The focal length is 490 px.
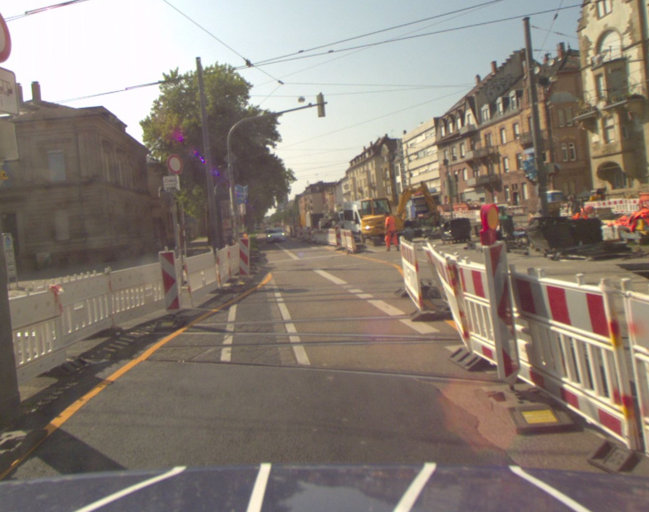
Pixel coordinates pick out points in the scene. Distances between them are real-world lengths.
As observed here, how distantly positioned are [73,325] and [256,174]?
39326mm

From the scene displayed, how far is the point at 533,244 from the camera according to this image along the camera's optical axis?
15.6 meters

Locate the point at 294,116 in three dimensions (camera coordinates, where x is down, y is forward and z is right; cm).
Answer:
(-534, 1819, -124)

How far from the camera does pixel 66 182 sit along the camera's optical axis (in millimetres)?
29930

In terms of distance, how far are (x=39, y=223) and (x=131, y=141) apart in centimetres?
1160

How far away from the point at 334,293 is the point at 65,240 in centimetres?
2523

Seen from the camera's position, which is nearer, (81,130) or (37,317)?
(37,317)

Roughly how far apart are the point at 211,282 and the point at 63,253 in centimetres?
2341

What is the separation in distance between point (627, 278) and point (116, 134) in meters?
33.5

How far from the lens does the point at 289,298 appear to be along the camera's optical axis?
1168 cm

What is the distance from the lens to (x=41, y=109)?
1247 inches

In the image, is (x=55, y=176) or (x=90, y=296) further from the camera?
(x=55, y=176)

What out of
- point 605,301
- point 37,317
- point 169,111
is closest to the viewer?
point 37,317

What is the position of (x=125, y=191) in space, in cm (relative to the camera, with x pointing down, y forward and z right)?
(-502, 3600, -1566)

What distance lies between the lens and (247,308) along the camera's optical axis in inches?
404

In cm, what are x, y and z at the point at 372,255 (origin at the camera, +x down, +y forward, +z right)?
(-5, 2216, 197)

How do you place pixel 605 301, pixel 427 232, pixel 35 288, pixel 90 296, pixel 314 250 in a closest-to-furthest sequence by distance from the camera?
pixel 90 296 < pixel 605 301 < pixel 35 288 < pixel 427 232 < pixel 314 250

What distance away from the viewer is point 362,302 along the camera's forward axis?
34.2ft

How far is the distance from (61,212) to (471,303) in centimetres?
3189

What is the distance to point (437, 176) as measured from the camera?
8107 centimetres

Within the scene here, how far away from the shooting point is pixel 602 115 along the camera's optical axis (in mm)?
42073

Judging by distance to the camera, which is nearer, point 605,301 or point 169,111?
point 605,301

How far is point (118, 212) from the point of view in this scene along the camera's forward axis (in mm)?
33702
